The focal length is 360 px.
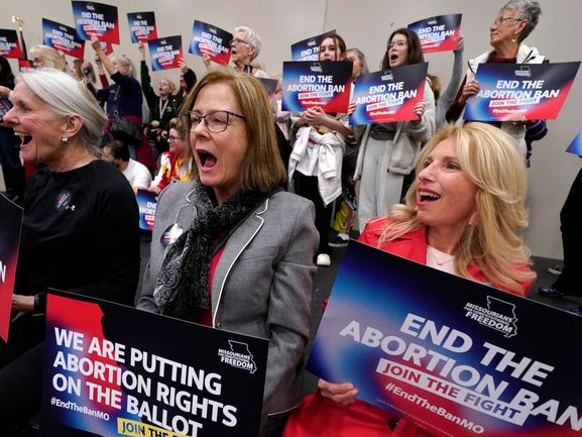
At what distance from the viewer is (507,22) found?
2613 millimetres

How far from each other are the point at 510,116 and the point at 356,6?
3.32 m

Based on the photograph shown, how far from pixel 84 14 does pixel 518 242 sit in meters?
5.49

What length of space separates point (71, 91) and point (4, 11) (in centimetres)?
838

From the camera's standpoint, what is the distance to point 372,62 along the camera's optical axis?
505cm

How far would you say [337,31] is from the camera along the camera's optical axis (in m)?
5.06

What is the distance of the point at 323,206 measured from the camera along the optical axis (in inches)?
138

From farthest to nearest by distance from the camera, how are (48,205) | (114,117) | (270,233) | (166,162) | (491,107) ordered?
(114,117) > (166,162) > (491,107) > (48,205) > (270,233)

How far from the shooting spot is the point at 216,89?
1.24 metres

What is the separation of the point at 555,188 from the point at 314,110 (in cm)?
323

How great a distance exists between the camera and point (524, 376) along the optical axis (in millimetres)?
778

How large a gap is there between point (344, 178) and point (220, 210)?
3210mm

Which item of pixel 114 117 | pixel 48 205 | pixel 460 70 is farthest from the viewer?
pixel 114 117

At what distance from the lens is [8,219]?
3.49 ft

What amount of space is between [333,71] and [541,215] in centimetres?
326

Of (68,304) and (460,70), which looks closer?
(68,304)

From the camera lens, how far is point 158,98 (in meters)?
6.03

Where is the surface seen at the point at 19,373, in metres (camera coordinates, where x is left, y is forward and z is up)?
(0.97, 1.23, -0.55)

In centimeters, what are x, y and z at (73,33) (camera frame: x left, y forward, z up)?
(319, 508, 270)

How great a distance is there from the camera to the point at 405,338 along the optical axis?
0.86 meters

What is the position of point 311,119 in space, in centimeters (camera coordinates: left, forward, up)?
(-16, 295, 82)

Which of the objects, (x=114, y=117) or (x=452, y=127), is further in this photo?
(x=114, y=117)

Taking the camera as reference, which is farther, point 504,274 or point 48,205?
point 48,205
